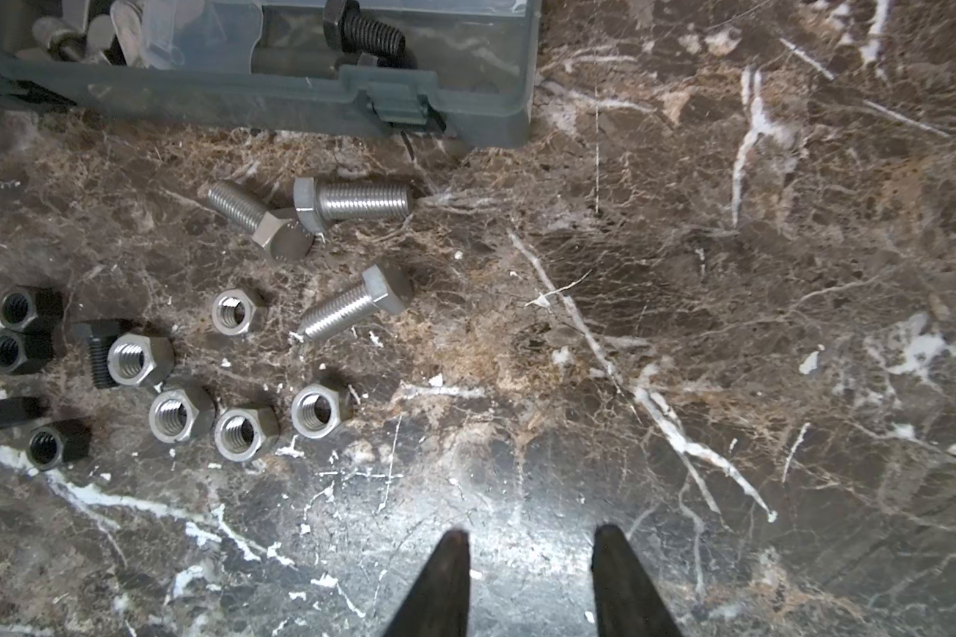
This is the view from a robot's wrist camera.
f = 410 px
Seen from the wrist camera, the black screw @ (98, 332) is offset from the fingertips by 212 mm left.
Seen from the wrist camera, the silver screw @ (383, 291) is offset from the fingertips by 65 mm left.
Ignoring sideways offset, the silver screw @ (383, 291) is ahead of the fingertips along the gripper's axis by 103 mm.
